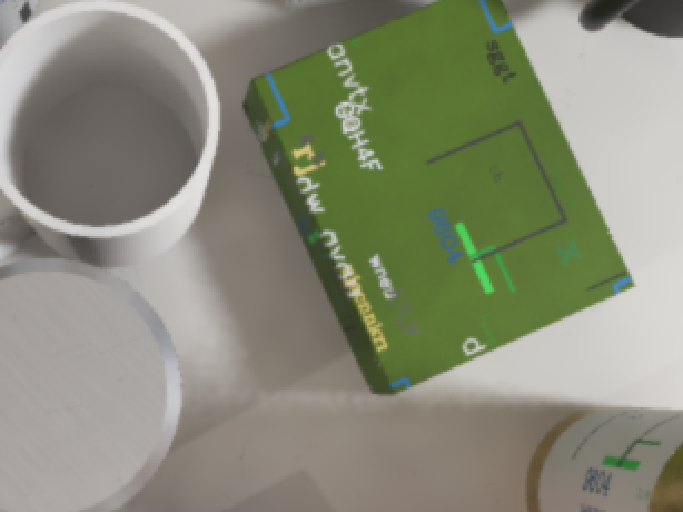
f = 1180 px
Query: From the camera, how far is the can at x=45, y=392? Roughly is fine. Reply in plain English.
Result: Seen from the camera, the can at x=45, y=392 lies at a depth of 313mm.
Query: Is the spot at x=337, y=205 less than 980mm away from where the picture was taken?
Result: Yes
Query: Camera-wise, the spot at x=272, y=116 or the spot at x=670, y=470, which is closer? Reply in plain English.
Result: Looking at the spot at x=272, y=116 and the spot at x=670, y=470, what sits nearer the lens is the spot at x=670, y=470.
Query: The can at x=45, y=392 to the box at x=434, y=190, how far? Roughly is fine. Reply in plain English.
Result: The real-world distance between the can at x=45, y=392 and the box at x=434, y=190 is approximately 157mm.
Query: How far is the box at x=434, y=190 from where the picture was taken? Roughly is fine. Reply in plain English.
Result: The box at x=434, y=190 is at a depth of 407mm.
